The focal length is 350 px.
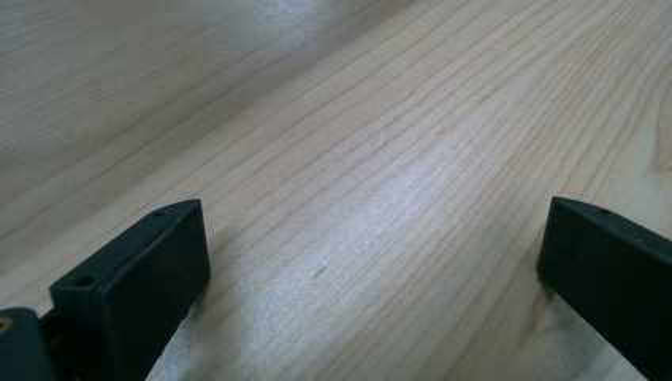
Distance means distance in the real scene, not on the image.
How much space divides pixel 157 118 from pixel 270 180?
0.065m

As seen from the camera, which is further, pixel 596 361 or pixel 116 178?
pixel 116 178

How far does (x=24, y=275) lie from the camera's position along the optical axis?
128mm

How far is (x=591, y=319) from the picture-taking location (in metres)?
0.080

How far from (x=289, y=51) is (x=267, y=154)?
6.4 centimetres

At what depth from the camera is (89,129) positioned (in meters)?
0.158

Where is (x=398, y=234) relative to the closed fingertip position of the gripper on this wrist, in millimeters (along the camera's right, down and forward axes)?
(15, 9, 21)

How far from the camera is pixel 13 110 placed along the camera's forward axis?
16.5 cm

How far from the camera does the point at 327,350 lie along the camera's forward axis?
116 millimetres

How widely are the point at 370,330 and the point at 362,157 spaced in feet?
0.228

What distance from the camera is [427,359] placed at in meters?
0.115

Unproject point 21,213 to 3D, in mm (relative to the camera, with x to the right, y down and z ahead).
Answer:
(-129, 9, 140)

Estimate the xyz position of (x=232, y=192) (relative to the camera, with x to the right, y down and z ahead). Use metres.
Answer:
(-0.043, 0.001, 0.142)

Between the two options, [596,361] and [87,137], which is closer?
[596,361]

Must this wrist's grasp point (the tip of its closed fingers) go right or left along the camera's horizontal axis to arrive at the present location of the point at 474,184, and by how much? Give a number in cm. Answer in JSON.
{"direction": "right", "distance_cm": 4.8}

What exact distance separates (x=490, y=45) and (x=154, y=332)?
193 mm

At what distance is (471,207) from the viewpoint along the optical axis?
0.139 metres

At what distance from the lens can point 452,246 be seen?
0.132m

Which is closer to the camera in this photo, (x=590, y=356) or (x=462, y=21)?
(x=590, y=356)

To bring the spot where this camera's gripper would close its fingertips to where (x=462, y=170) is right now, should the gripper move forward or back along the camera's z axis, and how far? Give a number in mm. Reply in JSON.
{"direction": "forward", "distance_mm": 33}

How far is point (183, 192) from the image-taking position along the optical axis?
0.143 metres

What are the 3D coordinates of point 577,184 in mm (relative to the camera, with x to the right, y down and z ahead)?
(102, -3, 144)

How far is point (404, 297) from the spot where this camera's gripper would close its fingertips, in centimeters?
3.6
